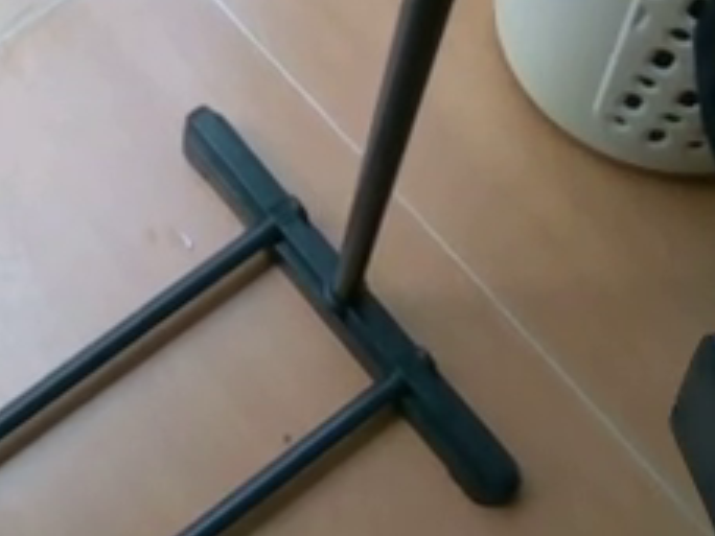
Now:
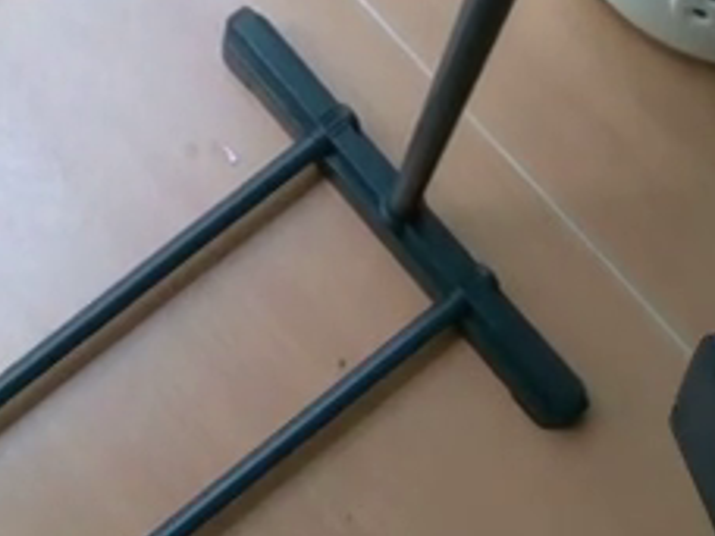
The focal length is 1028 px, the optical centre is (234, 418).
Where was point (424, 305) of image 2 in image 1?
[366, 384]
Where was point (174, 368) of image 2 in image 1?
[127, 439]
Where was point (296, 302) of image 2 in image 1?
[245, 379]
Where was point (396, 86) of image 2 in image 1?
[344, 181]
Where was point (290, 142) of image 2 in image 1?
[242, 229]
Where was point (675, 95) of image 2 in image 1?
[603, 196]
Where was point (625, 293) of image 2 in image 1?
[557, 377]
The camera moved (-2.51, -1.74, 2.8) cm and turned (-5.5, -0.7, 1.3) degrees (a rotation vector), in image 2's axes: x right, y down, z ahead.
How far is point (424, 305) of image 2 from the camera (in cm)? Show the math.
Same point in image 1: (366, 384)
Lens distortion: small
Without the rotation = (366, 384) rotated by (5.5, 0.7, -1.3) degrees = (378, 281)
Shift in x = 378 - 424 = -46 px
Pixels from centre = 378 - 234 = 144 px
Depth = (focal length × move right - pixels from centre × move ahead) / shift = (1028 × (-2.51) - 144 × 2.8) / (-46) = (-2580.28 - 403.2) / (-46) = -2983.48 / (-46) = 64.9 cm
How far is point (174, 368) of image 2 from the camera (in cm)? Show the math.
Same point in image 1: (127, 439)
Lens distortion: small
Without the rotation = (127, 439) rotated by (5.5, 0.7, -1.3) degrees = (139, 342)
Shift in x = 139 - 174 = -35 px
Pixels from centre = 139 - 234 = -95 px
Depth = (focal length × move right - pixels from centre × move ahead) / shift = (1028 × (-2.51) - (-95) × 2.8) / (-35) = (-2580.28 - (-266)) / (-35) = -2314.28 / (-35) = 66.1 cm
